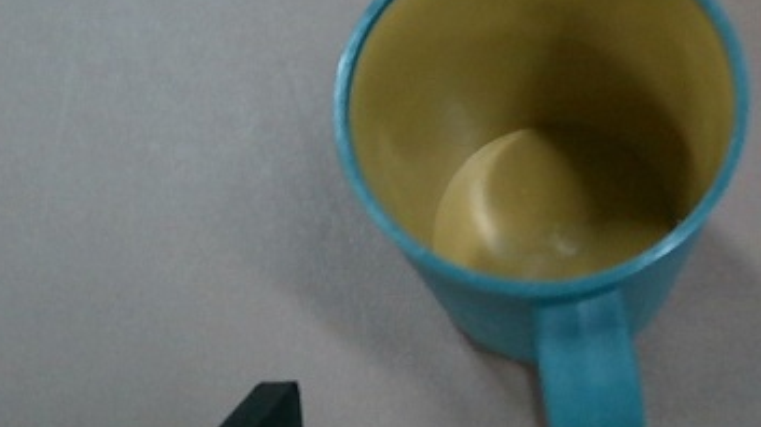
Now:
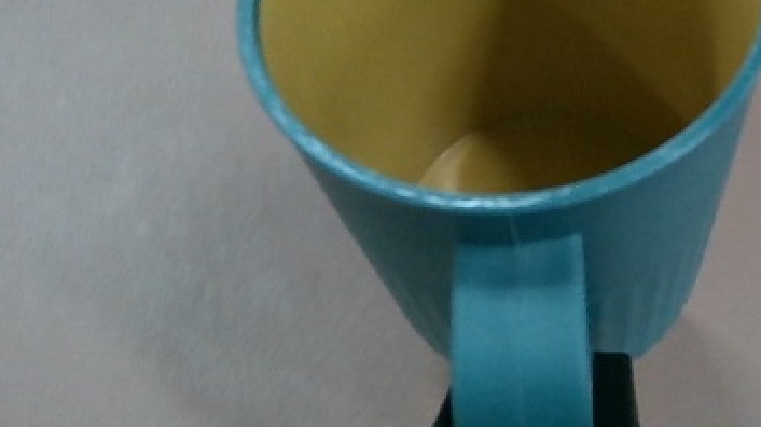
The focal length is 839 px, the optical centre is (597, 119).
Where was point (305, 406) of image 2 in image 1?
[433, 329]
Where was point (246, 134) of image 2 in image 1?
hidden
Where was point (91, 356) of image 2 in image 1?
[238, 290]
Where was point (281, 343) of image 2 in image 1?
[405, 272]
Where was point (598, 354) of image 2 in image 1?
moved
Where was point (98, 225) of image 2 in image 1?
[227, 167]
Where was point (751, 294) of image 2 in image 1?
out of view
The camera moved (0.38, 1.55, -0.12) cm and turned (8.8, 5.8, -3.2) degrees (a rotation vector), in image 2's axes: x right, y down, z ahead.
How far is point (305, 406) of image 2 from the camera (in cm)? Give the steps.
Same point in image 1: (433, 329)
Lens distortion: small
Corrected for the turn = (433, 329) rotated by (-8.8, -5.8, 3.2) degrees = (315, 468)
Parallax in y = 468 - 406 = 62 px
Pixels from centre = 468 - 119 = 349 px
Depth = (focal length * move down - pixels from centre * move ahead) / parallax = (839 * 1.55 - 349 * (-0.12)) / 62 = (1300.45 - (-41.88)) / 62 = 1342.33 / 62 = 21.7 cm
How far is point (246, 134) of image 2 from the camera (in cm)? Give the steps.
Same point in image 1: hidden, so can't triangulate
Depth: about 26.9 cm
